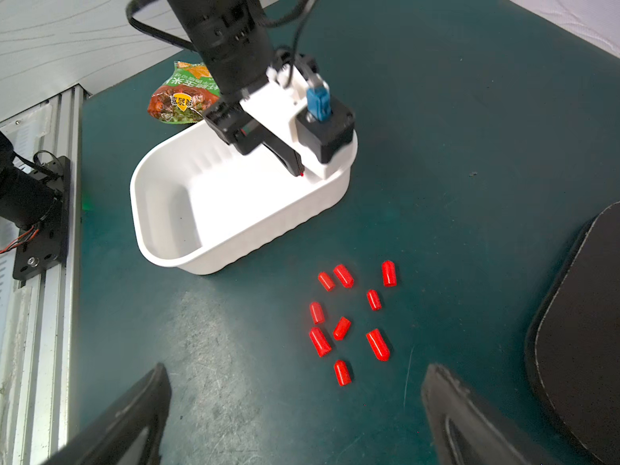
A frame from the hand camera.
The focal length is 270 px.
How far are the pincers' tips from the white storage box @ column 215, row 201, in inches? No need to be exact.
About 12 in from the white storage box @ column 215, row 201.
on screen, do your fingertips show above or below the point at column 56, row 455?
In the 2D image, the fingertips are above the point at column 56, row 455.
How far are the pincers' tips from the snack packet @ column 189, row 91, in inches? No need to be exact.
About 17 in from the snack packet @ column 189, row 91.
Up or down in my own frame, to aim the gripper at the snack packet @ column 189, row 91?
To aim directly at the snack packet @ column 189, row 91, the end effector must shift, in its own frame, up.
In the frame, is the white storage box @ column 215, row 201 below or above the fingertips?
The white storage box @ column 215, row 201 appears above the fingertips in the frame.
